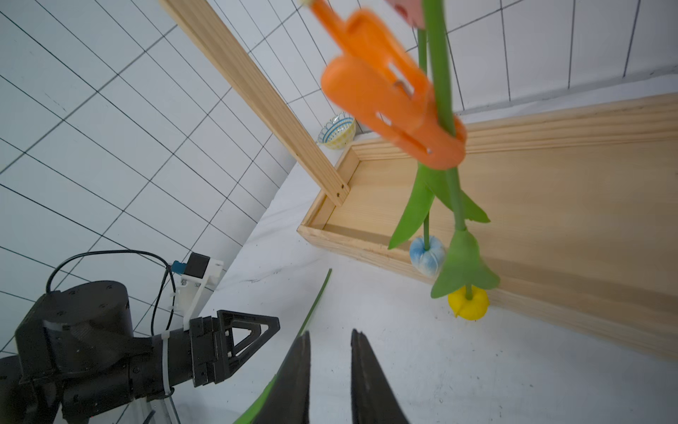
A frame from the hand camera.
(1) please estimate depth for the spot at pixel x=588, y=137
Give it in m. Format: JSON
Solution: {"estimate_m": 0.292}
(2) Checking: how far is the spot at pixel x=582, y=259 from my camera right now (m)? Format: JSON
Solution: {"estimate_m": 0.243}
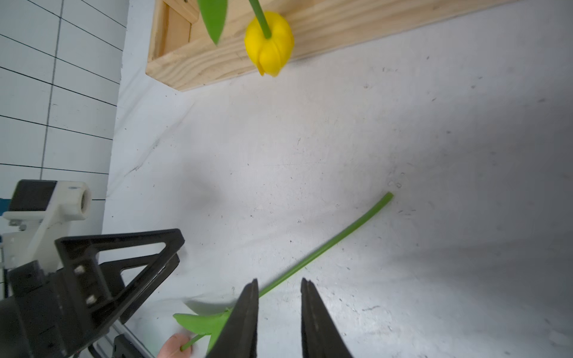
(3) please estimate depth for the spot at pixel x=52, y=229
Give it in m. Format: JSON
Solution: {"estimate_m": 0.134}
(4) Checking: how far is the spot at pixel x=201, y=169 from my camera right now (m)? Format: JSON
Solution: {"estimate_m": 0.276}
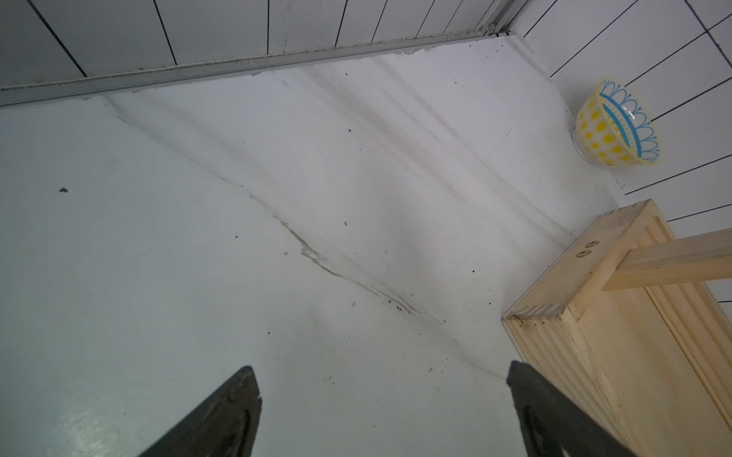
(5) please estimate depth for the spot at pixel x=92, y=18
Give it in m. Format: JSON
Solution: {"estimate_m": 0.164}
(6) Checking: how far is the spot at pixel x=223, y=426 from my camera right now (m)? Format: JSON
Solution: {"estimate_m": 0.076}
